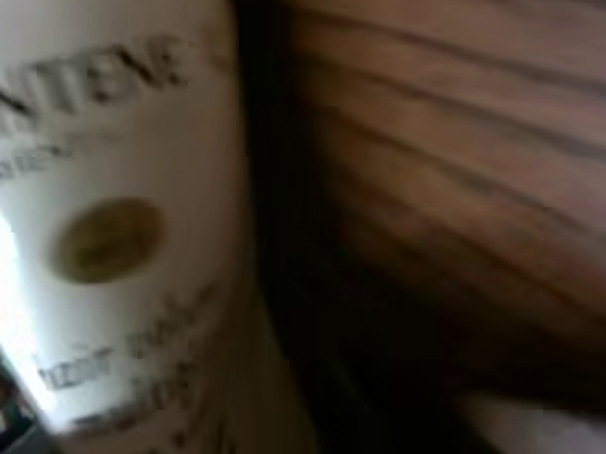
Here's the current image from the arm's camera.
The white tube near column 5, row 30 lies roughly 69 millimeters from the fingertips.
